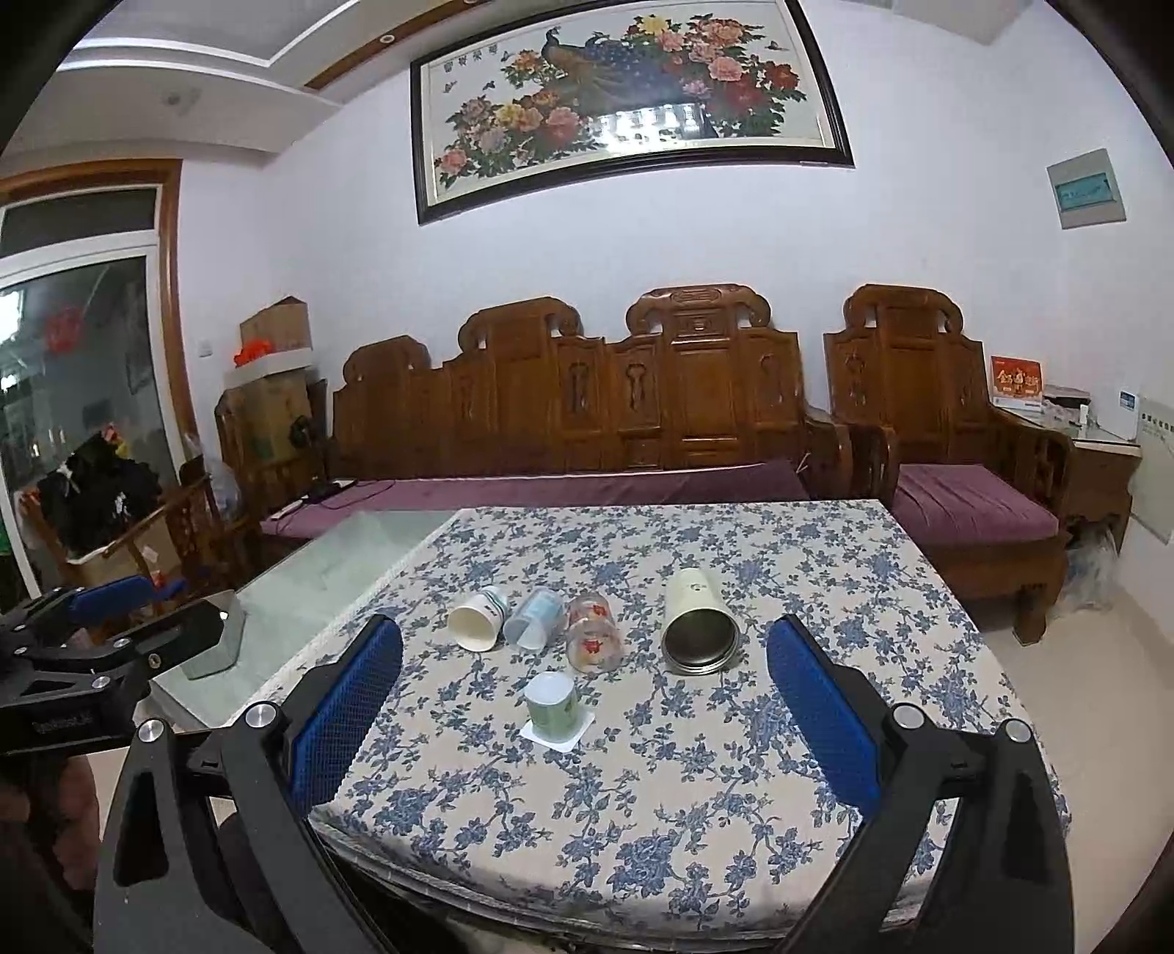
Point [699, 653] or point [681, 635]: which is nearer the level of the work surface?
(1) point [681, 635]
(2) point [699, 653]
2

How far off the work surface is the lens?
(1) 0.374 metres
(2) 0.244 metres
1

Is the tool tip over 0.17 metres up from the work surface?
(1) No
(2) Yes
2

